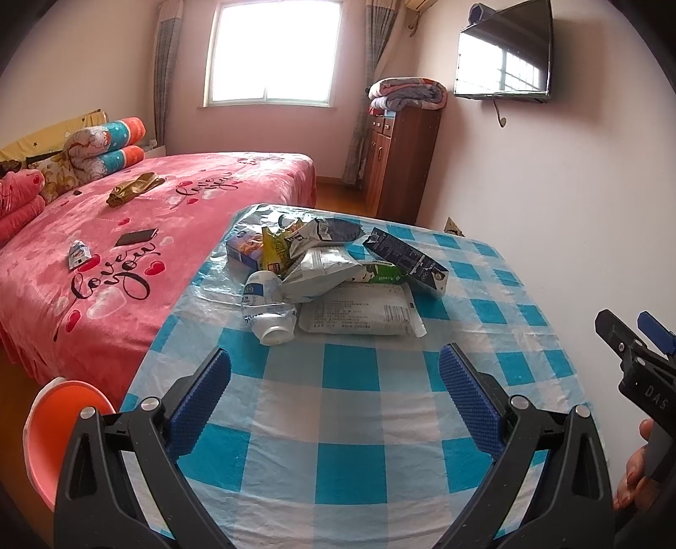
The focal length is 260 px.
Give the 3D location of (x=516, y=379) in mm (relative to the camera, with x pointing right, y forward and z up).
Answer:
(236, 255, -133)

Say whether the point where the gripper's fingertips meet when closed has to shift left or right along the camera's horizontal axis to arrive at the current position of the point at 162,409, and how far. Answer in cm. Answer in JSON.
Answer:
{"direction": "left", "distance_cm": 5.4}

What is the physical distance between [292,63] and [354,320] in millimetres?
2889

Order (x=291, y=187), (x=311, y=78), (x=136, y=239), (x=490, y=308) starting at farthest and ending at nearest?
1. (x=311, y=78)
2. (x=291, y=187)
3. (x=136, y=239)
4. (x=490, y=308)

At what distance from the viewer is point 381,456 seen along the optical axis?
179 millimetres

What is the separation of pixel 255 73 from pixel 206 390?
10.113 ft

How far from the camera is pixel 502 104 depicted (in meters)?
0.74

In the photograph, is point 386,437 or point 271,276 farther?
point 271,276

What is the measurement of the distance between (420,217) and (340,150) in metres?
1.31

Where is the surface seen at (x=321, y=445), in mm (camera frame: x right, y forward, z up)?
(-11, 183, -141)

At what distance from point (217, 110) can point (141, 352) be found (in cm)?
286.6

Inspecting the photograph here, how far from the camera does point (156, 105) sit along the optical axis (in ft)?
6.28

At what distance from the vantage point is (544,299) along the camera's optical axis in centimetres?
59.8

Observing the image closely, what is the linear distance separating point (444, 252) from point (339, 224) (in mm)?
265

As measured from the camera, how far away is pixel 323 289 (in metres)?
0.28

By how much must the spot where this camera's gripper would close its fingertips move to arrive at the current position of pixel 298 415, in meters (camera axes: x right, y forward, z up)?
(-0.032, 0.072, -0.088)

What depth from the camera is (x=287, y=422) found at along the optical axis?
19.6 centimetres

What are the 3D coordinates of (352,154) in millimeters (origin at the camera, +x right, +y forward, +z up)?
(187, 2468, 1252)

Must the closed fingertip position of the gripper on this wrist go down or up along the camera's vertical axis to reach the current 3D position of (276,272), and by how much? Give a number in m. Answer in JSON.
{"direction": "up", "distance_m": 0.039}

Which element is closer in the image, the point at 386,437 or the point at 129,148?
the point at 386,437

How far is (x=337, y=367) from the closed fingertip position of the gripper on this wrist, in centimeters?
13.5

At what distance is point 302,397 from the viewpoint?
0.22m

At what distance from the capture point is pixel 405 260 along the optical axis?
35.0cm

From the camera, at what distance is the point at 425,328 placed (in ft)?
1.03

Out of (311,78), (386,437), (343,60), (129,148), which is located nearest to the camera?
(386,437)

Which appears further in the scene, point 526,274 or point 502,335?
point 526,274

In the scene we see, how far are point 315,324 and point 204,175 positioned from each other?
45.58 inches
